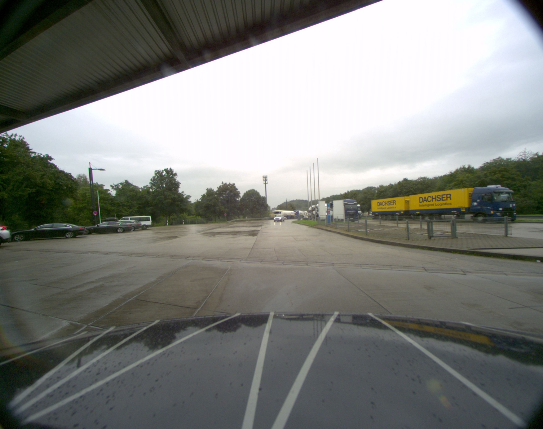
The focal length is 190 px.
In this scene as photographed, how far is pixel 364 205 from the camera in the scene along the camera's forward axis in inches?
2557

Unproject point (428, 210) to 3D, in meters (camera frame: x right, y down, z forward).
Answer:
(21.61, -0.82, 26.34)

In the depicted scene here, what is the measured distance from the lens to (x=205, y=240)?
13579mm

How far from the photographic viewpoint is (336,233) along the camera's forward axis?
1474cm

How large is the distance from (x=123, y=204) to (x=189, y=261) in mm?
40286

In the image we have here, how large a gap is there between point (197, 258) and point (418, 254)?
853cm

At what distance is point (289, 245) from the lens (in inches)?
400

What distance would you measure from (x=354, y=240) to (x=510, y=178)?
4466 centimetres

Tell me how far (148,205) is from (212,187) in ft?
58.8

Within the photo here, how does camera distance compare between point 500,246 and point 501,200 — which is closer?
point 500,246

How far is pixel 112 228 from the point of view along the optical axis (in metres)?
22.0

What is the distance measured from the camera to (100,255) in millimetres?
8823

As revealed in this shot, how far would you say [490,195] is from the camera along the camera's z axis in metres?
19.6

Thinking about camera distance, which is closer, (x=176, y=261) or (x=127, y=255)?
(x=176, y=261)

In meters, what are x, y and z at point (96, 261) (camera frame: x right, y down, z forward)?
(-7.12, 1.83, 7.73)

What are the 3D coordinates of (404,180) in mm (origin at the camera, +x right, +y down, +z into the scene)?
(37391, -10255, 53931)

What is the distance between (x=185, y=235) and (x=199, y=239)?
16.2ft

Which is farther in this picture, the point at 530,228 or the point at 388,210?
the point at 388,210

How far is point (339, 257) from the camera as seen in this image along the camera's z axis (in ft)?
23.1

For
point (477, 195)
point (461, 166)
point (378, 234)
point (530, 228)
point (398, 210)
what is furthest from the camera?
point (461, 166)

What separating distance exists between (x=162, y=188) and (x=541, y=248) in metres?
48.1

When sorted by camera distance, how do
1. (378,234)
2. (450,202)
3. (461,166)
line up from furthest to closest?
(461,166)
(450,202)
(378,234)

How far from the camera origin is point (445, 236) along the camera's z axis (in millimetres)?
10215
